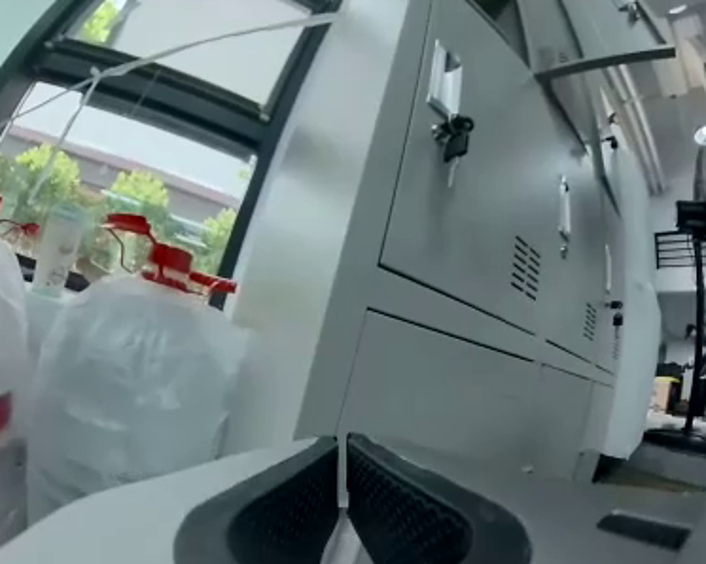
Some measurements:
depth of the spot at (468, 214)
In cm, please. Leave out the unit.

25.4

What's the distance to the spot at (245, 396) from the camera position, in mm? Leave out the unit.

256

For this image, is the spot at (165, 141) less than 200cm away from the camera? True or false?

true

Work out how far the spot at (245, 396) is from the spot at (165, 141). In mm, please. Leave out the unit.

875

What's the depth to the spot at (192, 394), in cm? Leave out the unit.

25.1

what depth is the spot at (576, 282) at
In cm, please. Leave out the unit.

40.6

